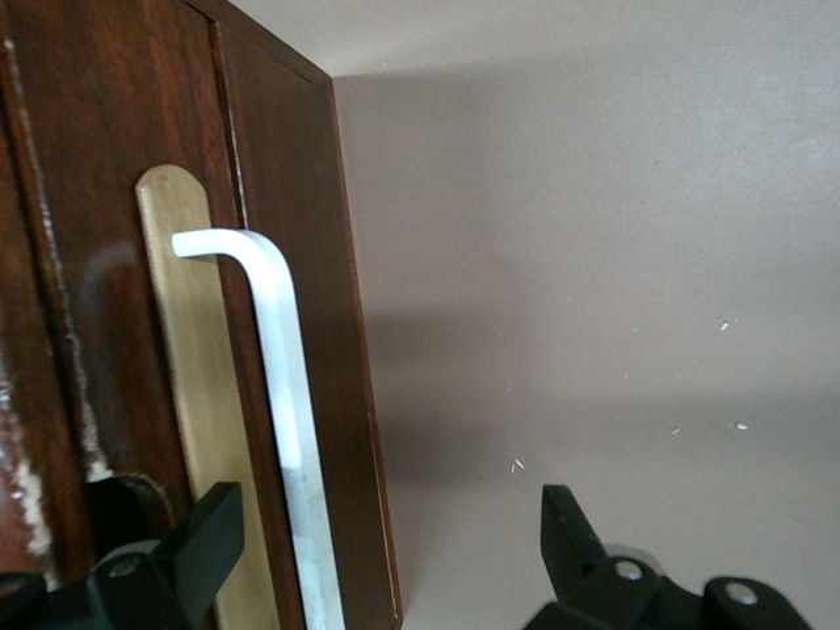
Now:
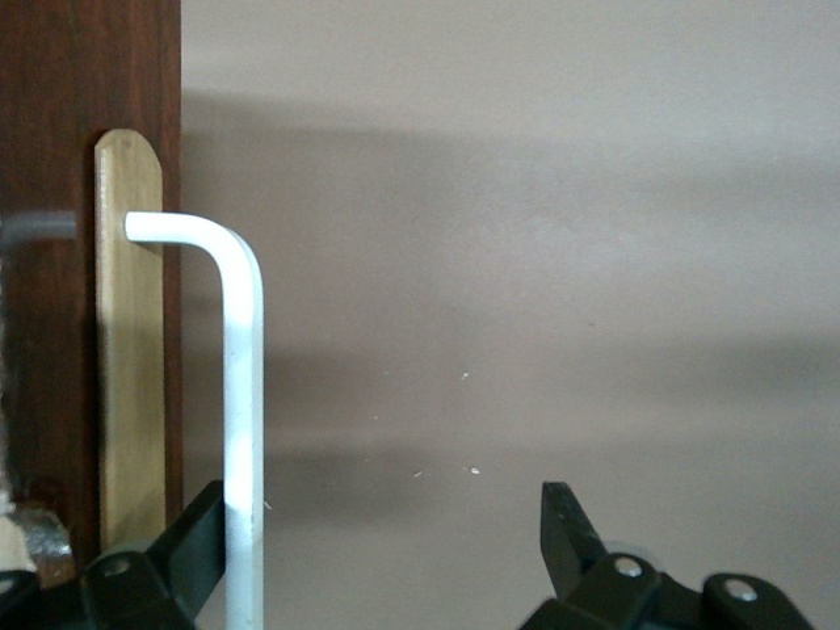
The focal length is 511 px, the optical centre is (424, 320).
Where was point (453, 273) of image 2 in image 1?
[704, 214]
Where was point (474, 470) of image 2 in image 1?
[739, 425]
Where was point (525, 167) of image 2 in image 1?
[792, 76]
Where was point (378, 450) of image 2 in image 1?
[629, 407]
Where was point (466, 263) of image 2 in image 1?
[719, 201]
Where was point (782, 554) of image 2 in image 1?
out of view
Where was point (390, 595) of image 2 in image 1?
[649, 550]
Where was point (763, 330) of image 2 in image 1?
out of view
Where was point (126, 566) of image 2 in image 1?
on the gripper
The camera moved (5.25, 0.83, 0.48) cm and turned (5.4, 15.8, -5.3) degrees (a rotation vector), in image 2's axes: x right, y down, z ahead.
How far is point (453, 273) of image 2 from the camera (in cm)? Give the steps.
Same point in image 1: (704, 214)
Lens distortion: small
Corrected for the turn = (704, 214) rotated by (-5.4, -15.8, 5.3) degrees = (544, 289)
Parallax in x = 544 - 453 = 91 px
Pixels from centre = 544 - 424 = 120 px
Depth = (focal length · move right - pixels from centre · move ahead) / parallax = (511 · 5.25 - 120 · 0.48) / 91 = (2682.75 - 57.6) / 91 = 2625.15 / 91 = 28.8 cm
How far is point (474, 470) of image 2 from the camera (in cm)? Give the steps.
Same point in image 1: (739, 425)
Lens distortion: small
Corrected for the turn = (739, 425) rotated by (-5.4, -15.8, 5.3) degrees = (563, 481)
Parallax in x = 563 - 474 = 89 px
Pixels from centre = 563 - 424 = 139 px
Depth = (focal length · move right - pixels from centre · move ahead) / parallax = (511 · 5.25 - 139 · 0.48) / 89 = (2682.75 - 66.72) / 89 = 2616.03 / 89 = 29.4 cm
